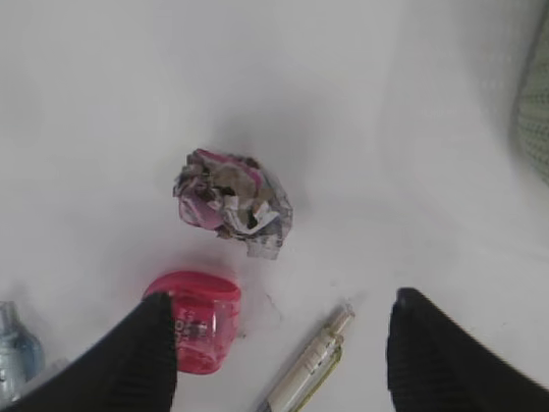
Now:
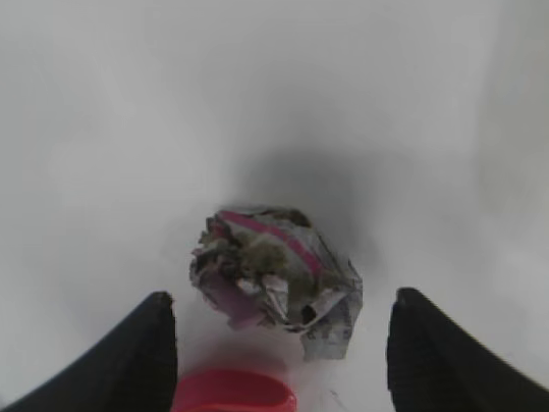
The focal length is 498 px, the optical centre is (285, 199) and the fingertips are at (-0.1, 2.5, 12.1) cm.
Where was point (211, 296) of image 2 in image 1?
[187, 203]
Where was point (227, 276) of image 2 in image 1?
[199, 195]
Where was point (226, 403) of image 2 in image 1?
[192, 286]
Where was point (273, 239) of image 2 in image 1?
[232, 164]
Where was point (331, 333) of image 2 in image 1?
[268, 241]
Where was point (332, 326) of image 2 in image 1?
[269, 236]
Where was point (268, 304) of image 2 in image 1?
[226, 220]
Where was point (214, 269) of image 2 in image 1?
[191, 186]
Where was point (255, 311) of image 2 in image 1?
[215, 218]
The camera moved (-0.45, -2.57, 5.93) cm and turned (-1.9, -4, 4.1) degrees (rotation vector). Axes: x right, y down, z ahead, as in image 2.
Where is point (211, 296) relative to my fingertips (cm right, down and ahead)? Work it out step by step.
Same point in image 1: (187, 203)
Lens distortion: small
Corrected for the turn = (187, 203) rotated by (1.9, 4, -4.1) degrees = (223, 192)
Disparity in y = 192 - 296 = -104 px
Pixels from centre = 192 - 199 = -7 px
Depth = (focal length * move down - pixels from centre * move ahead) / disparity = (498 * (-2.57) - (-7) * 5.93) / (-104) = (-1279.86 - (-41.51)) / (-104) = -1238.35 / (-104) = 11.9 cm
Right of the camera = (x - centre x) * depth / focal length = (211 - 285) * 11.9 / 498 = -1.8 cm
Down from the camera = (y - centre y) * depth / focal length = (296 - 199) * 11.9 / 498 = 2.3 cm
From the fingertips = (right, down, depth) - fingertips = (-1.8, 2.3, 11.9) - (-0.1, 2.5, 12.1) = (-1.7, -0.2, -0.2) cm
If I closed now, would that point be between the fingertips? yes
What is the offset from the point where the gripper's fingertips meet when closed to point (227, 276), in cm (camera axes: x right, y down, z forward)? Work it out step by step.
Same point in image 1: (199, 195)
Lens distortion: small
Corrected for the turn = (199, 195) rotated by (1.9, 4, -4.1) degrees = (234, 183)
Disparity in y = 183 - 276 = -93 px
Pixels from centre = 183 - 199 = -16 px
Depth = (focal length * move down - pixels from centre * move ahead) / disparity = (498 * (-2.57) - (-16) * 5.93) / (-93) = (-1279.86 - (-94.88)) / (-93) = -1184.98 / (-93) = 12.7 cm
Right of the camera = (x - centre x) * depth / focal length = (227 - 285) * 12.7 / 498 = -1.5 cm
Down from the camera = (y - centre y) * depth / focal length = (276 - 199) * 12.7 / 498 = 2.0 cm
From the fingertips = (right, down, depth) - fingertips = (-1.5, 2.0, 12.7) - (-0.1, 2.5, 12.1) = (-1.4, -0.5, 0.6) cm
If I closed now, would that point be between the fingertips? maybe
